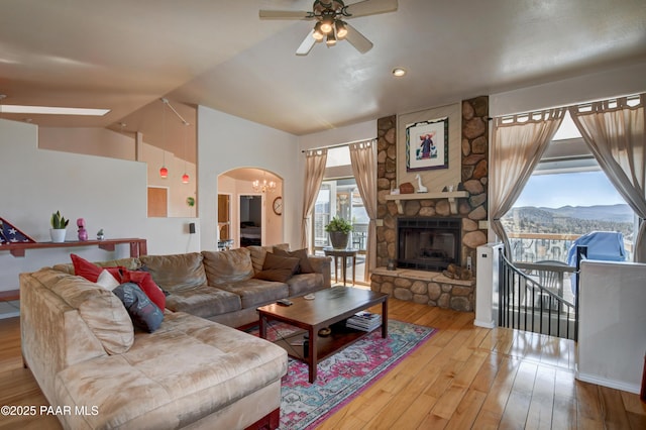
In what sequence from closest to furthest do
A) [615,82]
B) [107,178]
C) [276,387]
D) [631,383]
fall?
1. [276,387]
2. [631,383]
3. [615,82]
4. [107,178]

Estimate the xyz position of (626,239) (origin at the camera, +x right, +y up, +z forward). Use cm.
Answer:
(374, -30, 384)

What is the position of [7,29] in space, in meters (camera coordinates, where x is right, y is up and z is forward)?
(-2.66, 1.56, 2.62)

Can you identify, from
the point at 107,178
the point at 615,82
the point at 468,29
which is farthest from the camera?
the point at 107,178

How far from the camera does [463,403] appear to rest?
222cm

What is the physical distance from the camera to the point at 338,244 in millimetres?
5719

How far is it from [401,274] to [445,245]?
2.85 feet

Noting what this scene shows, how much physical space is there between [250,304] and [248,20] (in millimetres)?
2891

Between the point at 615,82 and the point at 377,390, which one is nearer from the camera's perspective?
the point at 377,390

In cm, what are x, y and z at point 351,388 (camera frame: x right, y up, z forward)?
(22, -134, 240)

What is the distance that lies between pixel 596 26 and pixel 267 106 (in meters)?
4.14

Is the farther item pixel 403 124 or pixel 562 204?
pixel 403 124

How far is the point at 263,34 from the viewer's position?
125 inches

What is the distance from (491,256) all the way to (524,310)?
125 centimetres

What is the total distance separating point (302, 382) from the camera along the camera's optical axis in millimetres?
2486

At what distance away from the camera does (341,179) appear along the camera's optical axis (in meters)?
6.47

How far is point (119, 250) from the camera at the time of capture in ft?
15.7

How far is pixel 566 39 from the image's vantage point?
3.10 metres

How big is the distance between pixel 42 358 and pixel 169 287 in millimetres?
1405

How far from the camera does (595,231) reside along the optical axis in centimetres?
400

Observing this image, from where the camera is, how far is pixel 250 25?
118 inches

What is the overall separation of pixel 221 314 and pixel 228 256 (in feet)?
3.35
